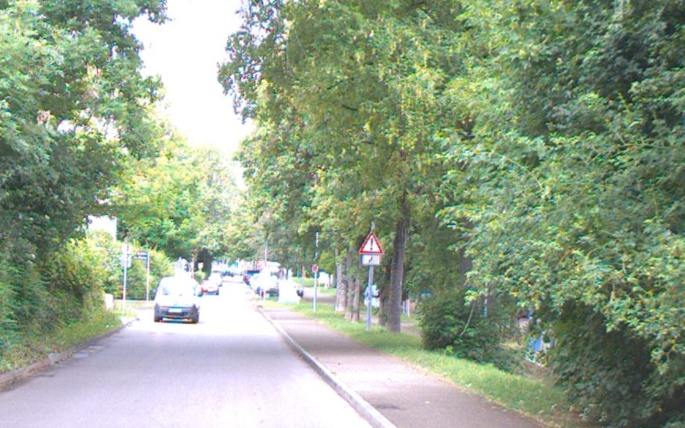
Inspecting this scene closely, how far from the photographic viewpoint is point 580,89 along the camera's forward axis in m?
13.5

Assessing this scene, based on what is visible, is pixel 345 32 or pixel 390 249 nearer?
pixel 345 32

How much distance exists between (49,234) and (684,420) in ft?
61.3

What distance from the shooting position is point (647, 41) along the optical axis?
12984 millimetres

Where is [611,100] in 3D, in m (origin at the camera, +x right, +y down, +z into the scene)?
(2.57, -1.04, 13.38)

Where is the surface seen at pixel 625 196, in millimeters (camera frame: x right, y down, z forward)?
(2579, -144, 12691)

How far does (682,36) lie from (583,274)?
3.62 meters

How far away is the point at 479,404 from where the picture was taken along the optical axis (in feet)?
62.3

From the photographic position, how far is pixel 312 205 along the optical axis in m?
60.2

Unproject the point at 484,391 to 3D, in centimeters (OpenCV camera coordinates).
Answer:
(215, 256, 2083)

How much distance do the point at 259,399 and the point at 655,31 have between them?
376 inches

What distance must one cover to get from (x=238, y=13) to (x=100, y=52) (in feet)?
26.8

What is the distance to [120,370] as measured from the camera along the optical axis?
89.5 ft

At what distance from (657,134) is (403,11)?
67.2ft

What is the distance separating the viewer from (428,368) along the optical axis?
26.7 m

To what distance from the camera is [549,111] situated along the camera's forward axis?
13976 mm

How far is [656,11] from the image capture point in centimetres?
1150

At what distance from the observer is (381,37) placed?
101 feet

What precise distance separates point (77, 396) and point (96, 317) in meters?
24.2
